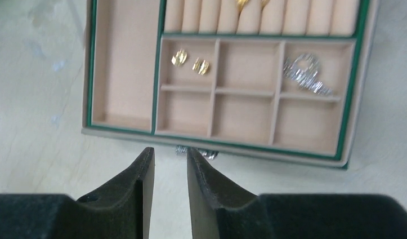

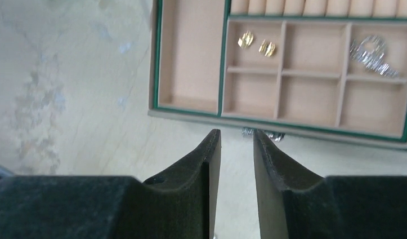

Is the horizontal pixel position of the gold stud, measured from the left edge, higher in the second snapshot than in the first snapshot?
yes

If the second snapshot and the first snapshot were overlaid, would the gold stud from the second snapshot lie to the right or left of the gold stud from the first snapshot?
right

